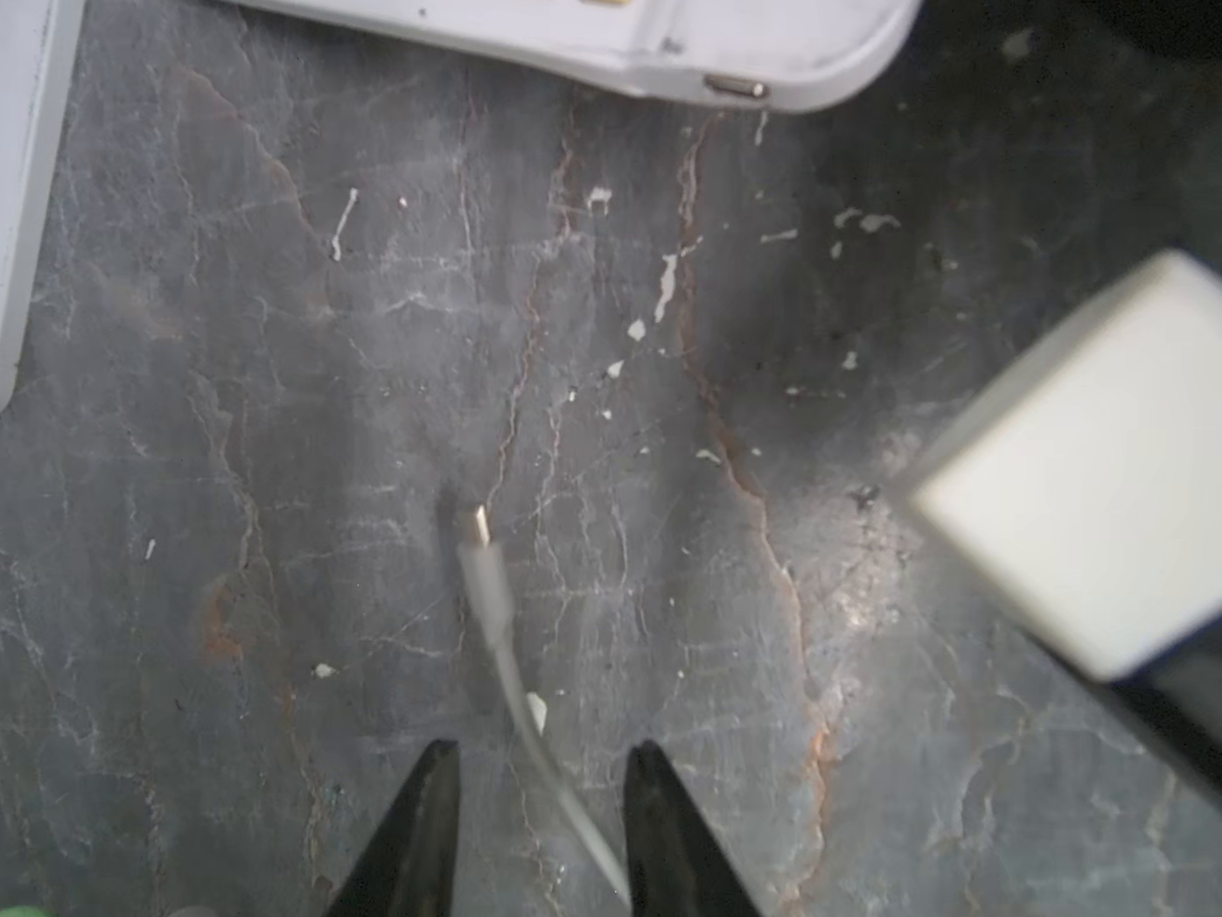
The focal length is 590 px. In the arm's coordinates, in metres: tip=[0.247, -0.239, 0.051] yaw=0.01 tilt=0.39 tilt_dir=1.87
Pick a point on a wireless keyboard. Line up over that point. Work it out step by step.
Wireless keyboard: at (704, 0)
Going straight down, the gripper lands at: (566, 638)
Error right in the picture ≈ 0.023 m
Error up in the picture ≈ 0.107 m
Picture right, in the arm's axes = (cos(yaw), sin(yaw)) = (cos(0.01), sin(0.01)) = (1.000, 0.010)
Picture up, in the arm's axes = (-sin(yaw), cos(yaw)) = (-0.010, 1.000)
Move = error right × picture right + error up × picture up = 0.023 × (1.000, 0.010) + 0.107 × (-0.010, 1.000) = (0.022, 0.107) m
New position = tip + move = (0.247, -0.239) + (0.022, 0.107) = (0.269, -0.132) m
Distance to move = √(0.022² + 0.107²) = 0.109 m
Lined up before the move (within 0.02 m)? 0.109 ≥ 0.02, so no
